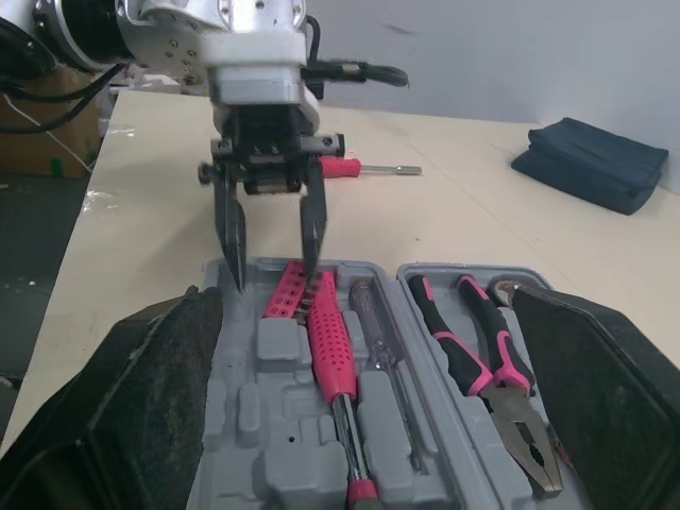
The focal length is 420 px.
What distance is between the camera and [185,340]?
7.7 centimetres

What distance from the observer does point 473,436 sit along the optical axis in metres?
0.194

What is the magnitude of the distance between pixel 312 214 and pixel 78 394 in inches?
7.61

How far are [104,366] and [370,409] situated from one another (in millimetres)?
158

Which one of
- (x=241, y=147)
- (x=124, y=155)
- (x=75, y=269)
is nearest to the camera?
(x=241, y=147)

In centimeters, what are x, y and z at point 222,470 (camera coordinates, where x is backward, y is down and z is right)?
(-16.9, 8.6, -4.9)

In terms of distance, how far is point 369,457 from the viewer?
17.9cm

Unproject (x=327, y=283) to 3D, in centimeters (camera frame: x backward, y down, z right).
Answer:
(-27.4, 1.7, -1.1)

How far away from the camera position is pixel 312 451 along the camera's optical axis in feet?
0.582

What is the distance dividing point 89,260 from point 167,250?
0.049 metres

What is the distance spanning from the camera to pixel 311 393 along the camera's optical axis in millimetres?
210

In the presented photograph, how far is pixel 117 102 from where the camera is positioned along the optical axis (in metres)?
0.559

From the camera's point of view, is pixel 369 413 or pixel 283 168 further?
pixel 283 168

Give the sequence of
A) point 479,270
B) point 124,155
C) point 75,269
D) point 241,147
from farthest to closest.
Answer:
point 124,155 > point 479,270 > point 75,269 > point 241,147

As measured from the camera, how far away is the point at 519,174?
604 mm

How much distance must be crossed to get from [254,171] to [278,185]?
19 millimetres

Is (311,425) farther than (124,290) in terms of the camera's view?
No

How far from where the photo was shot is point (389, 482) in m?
0.171

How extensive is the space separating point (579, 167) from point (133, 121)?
22.73 inches

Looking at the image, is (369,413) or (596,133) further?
(596,133)

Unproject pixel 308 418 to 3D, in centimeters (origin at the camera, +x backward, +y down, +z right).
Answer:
(-19.7, 7.6, -1.7)

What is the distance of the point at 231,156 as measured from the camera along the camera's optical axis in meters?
0.231

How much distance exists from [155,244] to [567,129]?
655 mm
